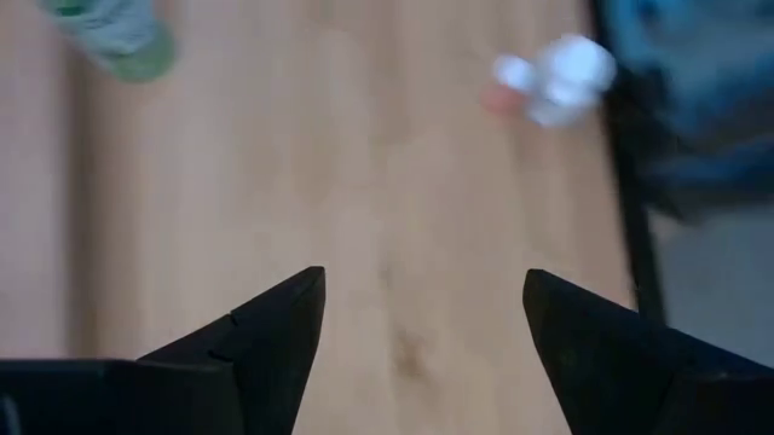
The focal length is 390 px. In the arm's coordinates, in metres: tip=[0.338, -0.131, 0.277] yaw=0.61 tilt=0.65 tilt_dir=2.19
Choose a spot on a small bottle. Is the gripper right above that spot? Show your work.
Small bottle: pixel (114, 28)
Spot straight below the gripper: (403, 327)
Error right in the picture: about -0.180 m
Error up in the picture: about 0.170 m
Picture right, in the arm's axes = (cos(yaw), sin(yaw)) = (cos(0.61), sin(0.61)) = (0.820, 0.573)
Picture up, in the arm's axes = (-sin(yaw), cos(yaw)) = (-0.573, 0.820)
Move = error right * picture right + error up * picture up = -0.180 * (0.820, 0.573) + 0.170 * (-0.573, 0.820) = (-0.245, 0.036) m
New position = tip + move = (0.338, -0.131) + (-0.245, 0.036) = (0.093, -0.095) m
Length of the move = sqrt((-0.245)^2 + 0.036^2) = 0.248 m
Lined up (within 0.02 m)? 0.248 >= 0.02, so no
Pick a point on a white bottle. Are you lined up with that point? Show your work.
White bottle: pixel (565, 82)
Spot straight below the gripper: (403, 327)
Error right in the picture: about 0.135 m
Error up in the picture: about 0.193 m
Picture right, in the arm's axes = (cos(yaw), sin(yaw)) = (cos(0.61), sin(0.61)) = (0.820, 0.573)
Picture up, in the arm's axes = (-sin(yaw), cos(yaw)) = (-0.573, 0.820)
Move = error right * picture right + error up * picture up = 0.135 * (0.820, 0.573) + 0.193 * (-0.573, 0.820) = (0.000, 0.236) m
New position = tip + move = (0.338, -0.131) + (0.000, 0.236) = (0.338, 0.105) m
Length of the move = sqrt(0.000^2 + 0.236^2) = 0.236 m
Lined up (within 0.02 m)? 0.236 >= 0.02, so no
